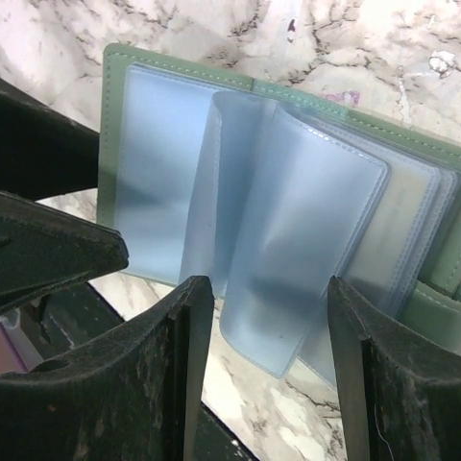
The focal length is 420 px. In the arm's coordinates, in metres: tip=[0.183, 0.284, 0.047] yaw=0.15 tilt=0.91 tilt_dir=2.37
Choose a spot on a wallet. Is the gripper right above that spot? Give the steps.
Wallet: at (270, 192)
Going straight down, the gripper lands at: (287, 278)
Gap right in the image ≈ -0.007 m
Gap up in the image ≈ 0.031 m
Image right, in the arm's axes = (cos(yaw), sin(yaw)) = (cos(0.15), sin(0.15)) = (0.989, 0.149)
Image up, in the arm's axes = (-sin(yaw), cos(yaw)) = (-0.149, 0.989)
Move = gap right * image right + gap up * image up = -0.007 * (0.989, 0.149) + 0.031 * (-0.149, 0.989) = (-0.012, 0.030) m
New position = tip + move = (0.183, 0.284) + (-0.012, 0.030) = (0.171, 0.314) m
Length of the move = sqrt((-0.012)^2 + 0.030^2) = 0.032 m
Lined up (within 0.02 m)? 0.032 >= 0.02, so no
